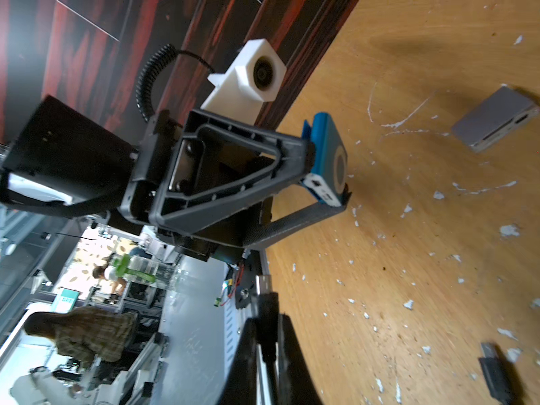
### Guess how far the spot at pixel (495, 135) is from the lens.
Roughly 174 millimeters.

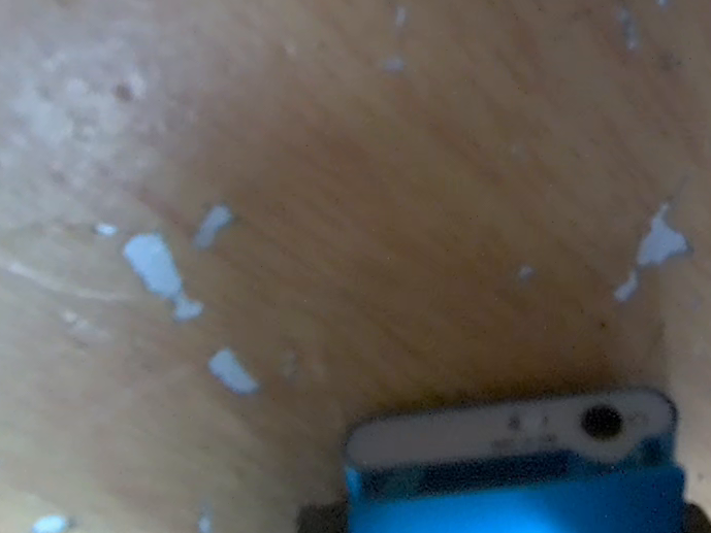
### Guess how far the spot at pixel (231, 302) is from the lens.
Roughly 87 millimeters.

